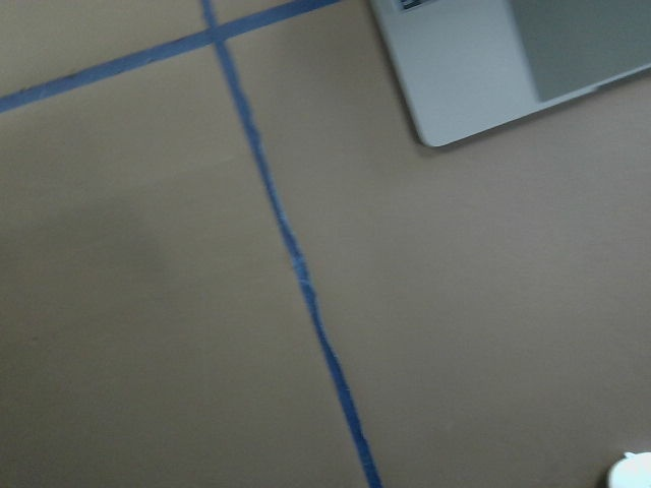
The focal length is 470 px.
Is pixel x=406, y=201 at less than 20 cm from the camera?
Options: Yes | No
Answer: No
From where this photo was taken, how far away is pixel x=226, y=420?
Options: 61.7 cm | 33.3 cm | 18.0 cm | 114.3 cm
Answer: 33.3 cm
how far is pixel x=45, y=360 from pixel x=226, y=420 in real life
Options: 13.2 cm | 38.3 cm | 22.5 cm | 7.7 cm
Answer: 13.2 cm
Taking depth into account, what's the distance between pixel x=123, y=49 and pixel x=56, y=65?
Options: 4.5 cm | 7.3 cm
Answer: 4.5 cm
At what distance from the camera does pixel x=455, y=122 appear?
Options: 15.1 cm | 43.6 cm | 21.5 cm | 30.6 cm
Answer: 30.6 cm
Determine whether pixel x=45, y=360 is positioned at a distance of less than 50 cm from the camera.
Options: Yes | No
Answer: Yes
Quick one: depth of pixel x=56, y=65?
Options: 30.3 cm | 65.6 cm | 142.2 cm | 14.0 cm
Answer: 30.3 cm
Give me the range from the camera to pixel x=499, y=84.
Options: 75.7 cm | 47.9 cm | 30.4 cm
Answer: 30.4 cm
